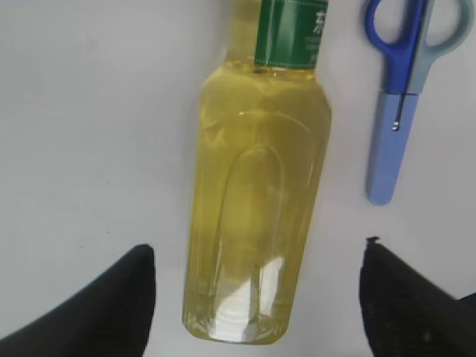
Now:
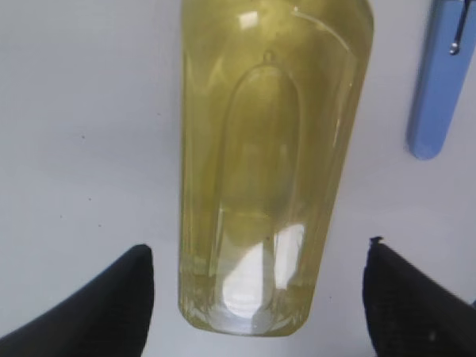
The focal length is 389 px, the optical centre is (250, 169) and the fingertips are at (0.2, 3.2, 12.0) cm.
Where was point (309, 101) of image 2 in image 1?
[287, 166]
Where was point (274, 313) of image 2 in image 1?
[258, 326]
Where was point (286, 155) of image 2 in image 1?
[270, 205]
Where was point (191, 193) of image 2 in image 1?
[199, 231]
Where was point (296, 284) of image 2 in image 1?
[277, 303]
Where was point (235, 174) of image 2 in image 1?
[232, 219]
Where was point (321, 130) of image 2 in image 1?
[295, 186]
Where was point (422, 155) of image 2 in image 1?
[378, 202]
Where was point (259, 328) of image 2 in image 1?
[247, 337]
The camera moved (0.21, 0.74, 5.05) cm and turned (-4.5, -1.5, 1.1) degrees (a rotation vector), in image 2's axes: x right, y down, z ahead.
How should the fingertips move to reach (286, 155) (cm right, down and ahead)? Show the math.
Same point in image 1: (270, 205)
Lens distortion: small
Corrected for the turn = (270, 205) rotated by (4.5, 1.5, -1.1) degrees = (281, 174)
Shift in y = 174 - 155 = 19 px
Pixels from centre = 174 - 169 = 5 px
Depth = (focal length * move down - pixels from centre * move ahead) / shift = (389 * 0.74 - 5 * 5.05) / 19 = (287.86 - 25.25) / 19 = 262.61 / 19 = 13.8 cm
Right of the camera = (x - centre x) * depth / focal length = (286 - 250) * 13.8 / 389 = 1.3 cm
Down from the camera = (y - centre y) * depth / focal length = (155 - 169) * 13.8 / 389 = -0.5 cm
From the fingertips = (right, down, depth) - fingertips = (1.3, -0.5, 13.8) - (0.2, 3.2, 12.0) = (1.1, -3.7, 1.8) cm
Would closing now pinch that exact spot? no
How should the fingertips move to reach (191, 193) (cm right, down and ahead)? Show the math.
Same point in image 1: (199, 231)
Lens distortion: small
Corrected for the turn = (199, 231) rotated by (4.5, 1.5, -1.1) degrees = (211, 201)
Shift in x = 211 - 191 = 20 px
Pixels from centre = 211 - 250 = -39 px
Depth = (focal length * move right - pixels from centre * move ahead) / shift = (389 * 0.21 - (-39) * 5.05) / 20 = (81.69 - (-196.95)) / 20 = 278.64 / 20 = 13.9 cm
Right of the camera = (x - centre x) * depth / focal length = (191 - 250) * 13.9 / 389 = -2.1 cm
Down from the camera = (y - centre y) * depth / focal length = (193 - 169) * 13.9 / 389 = 0.9 cm
From the fingertips = (right, down, depth) - fingertips = (-2.1, 0.9, 13.9) - (0.2, 3.2, 12.0) = (-2.3, -2.3, 1.9) cm
Would closing now pinch that exact spot? no
